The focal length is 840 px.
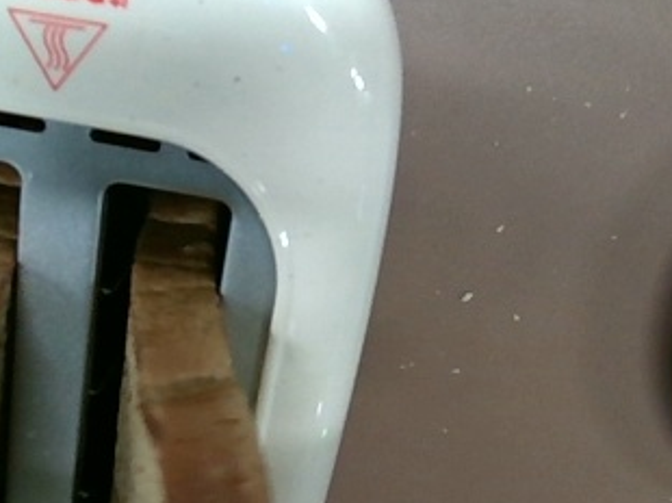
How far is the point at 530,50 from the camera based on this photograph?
31.2 cm

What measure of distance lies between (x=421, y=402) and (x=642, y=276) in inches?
4.00

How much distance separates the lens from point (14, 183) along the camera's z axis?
0.18 metres

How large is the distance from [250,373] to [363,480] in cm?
21.0

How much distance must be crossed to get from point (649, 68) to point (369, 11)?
0.20m

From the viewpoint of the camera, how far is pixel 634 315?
346mm

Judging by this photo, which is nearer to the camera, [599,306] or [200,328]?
[200,328]

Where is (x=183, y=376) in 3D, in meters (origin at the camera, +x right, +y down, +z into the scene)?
(-0.027, 0.022, 0.144)

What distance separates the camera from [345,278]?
0.17 m

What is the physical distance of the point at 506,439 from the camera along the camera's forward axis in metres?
0.36

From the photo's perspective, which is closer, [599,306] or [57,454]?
[57,454]

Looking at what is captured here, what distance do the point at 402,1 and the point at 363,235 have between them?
16.3 cm

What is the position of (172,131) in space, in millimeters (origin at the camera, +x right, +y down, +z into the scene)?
(-30, -22, 153)

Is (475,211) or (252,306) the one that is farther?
(475,211)

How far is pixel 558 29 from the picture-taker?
310mm

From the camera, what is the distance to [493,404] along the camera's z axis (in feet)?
1.17

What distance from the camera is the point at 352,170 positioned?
16.0 centimetres

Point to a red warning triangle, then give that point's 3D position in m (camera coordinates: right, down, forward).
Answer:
(59, 48), at (-0.048, -0.035, 0.146)
